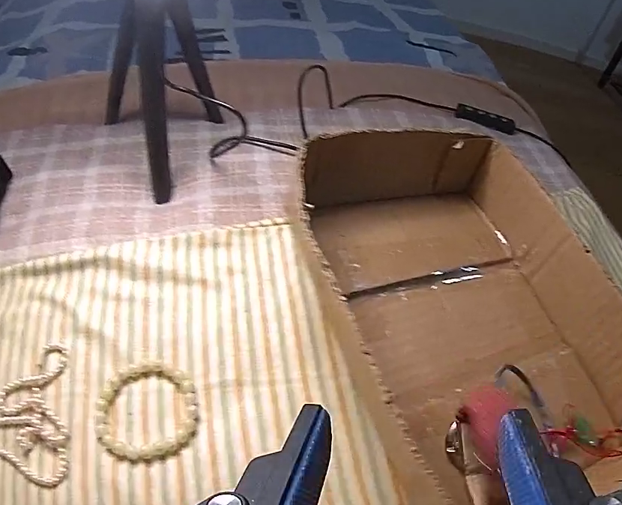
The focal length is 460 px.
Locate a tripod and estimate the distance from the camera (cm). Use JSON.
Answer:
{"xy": [153, 54], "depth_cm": 29.7}

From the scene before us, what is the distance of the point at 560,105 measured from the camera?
4.532 ft

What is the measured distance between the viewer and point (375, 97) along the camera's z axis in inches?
18.74

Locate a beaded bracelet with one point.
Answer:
[147,413]

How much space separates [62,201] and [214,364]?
19.2 cm

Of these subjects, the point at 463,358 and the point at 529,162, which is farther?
the point at 529,162

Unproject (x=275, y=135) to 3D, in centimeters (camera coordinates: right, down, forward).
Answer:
(-3.4, -10.4, 40.7)

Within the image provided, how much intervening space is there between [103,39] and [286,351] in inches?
20.65

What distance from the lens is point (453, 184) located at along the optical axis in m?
0.36

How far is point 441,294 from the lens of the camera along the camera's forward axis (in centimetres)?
30.2

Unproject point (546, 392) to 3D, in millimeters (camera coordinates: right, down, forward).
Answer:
(148, 88, 256)

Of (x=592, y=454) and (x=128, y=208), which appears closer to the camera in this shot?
(x=592, y=454)

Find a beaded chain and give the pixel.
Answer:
[29,428]

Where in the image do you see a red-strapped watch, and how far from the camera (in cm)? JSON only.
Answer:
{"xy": [482, 421], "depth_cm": 18.2}

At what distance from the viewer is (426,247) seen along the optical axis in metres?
0.33

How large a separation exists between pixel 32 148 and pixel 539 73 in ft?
5.64

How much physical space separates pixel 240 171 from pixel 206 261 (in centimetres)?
9.9

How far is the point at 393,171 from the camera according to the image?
0.34 meters

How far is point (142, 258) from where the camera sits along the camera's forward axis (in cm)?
29.2

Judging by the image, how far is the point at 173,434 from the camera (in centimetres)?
22.7

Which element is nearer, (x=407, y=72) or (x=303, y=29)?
(x=407, y=72)
